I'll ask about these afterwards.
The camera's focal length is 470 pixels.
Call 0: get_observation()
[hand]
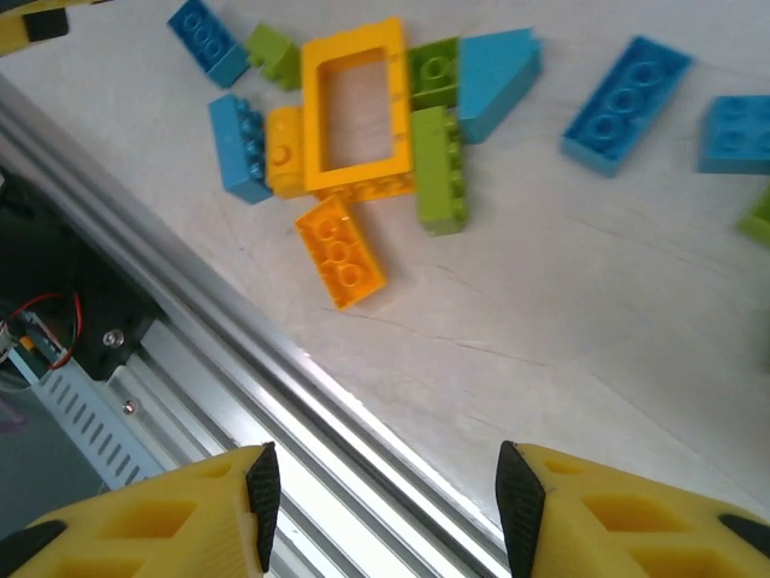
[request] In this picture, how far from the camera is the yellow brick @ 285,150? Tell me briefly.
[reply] Roughly 28.1 centimetres from the viewpoint.
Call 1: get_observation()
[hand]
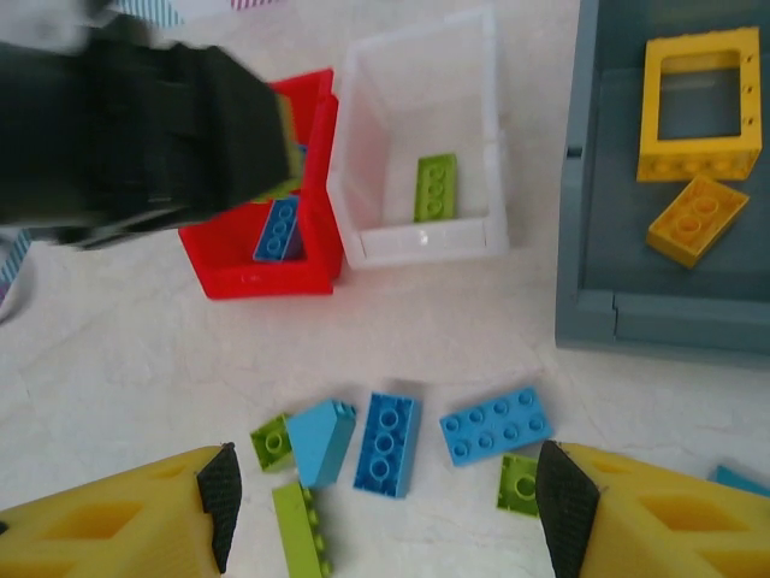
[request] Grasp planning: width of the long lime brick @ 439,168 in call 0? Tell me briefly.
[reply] roughly 2.6 centimetres
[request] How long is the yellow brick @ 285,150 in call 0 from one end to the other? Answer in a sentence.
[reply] It comes to about 5.4 centimetres.
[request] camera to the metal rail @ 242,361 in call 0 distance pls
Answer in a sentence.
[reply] Its depth is about 30.8 centimetres.
